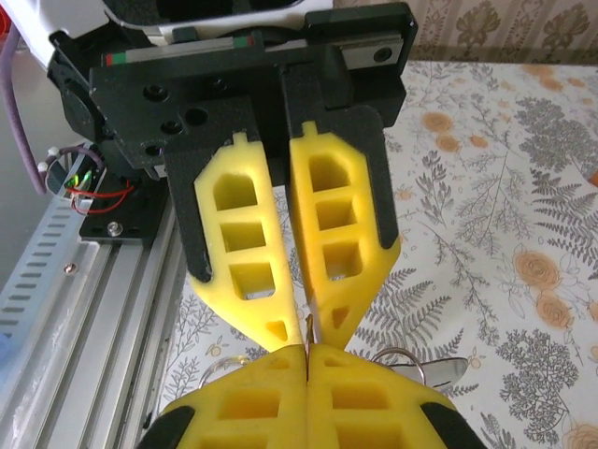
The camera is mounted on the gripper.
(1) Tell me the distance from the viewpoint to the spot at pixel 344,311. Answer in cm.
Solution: Around 10.3 cm
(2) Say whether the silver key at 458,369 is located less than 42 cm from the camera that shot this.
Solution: Yep
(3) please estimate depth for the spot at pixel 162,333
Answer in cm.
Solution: Around 30.1 cm
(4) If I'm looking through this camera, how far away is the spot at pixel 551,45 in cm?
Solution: Around 60.4 cm
